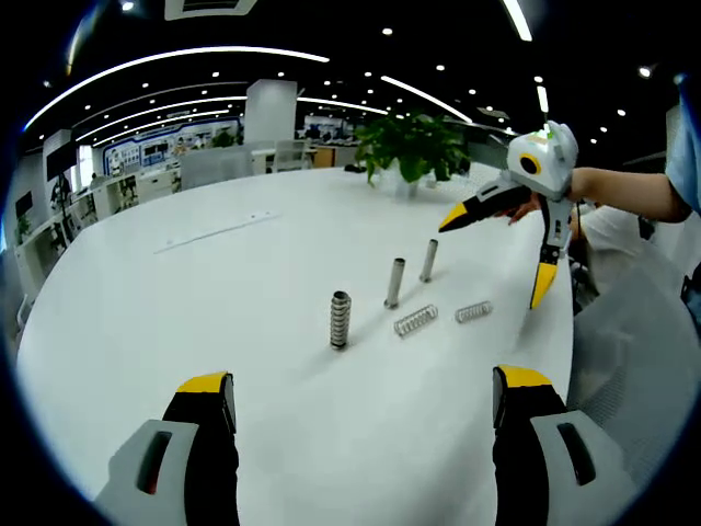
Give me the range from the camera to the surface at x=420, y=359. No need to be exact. Approximately 197 millimetres.
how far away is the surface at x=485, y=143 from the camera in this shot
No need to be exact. Approximately 4660 millimetres.
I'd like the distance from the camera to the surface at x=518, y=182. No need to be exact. Approximately 229 millimetres.
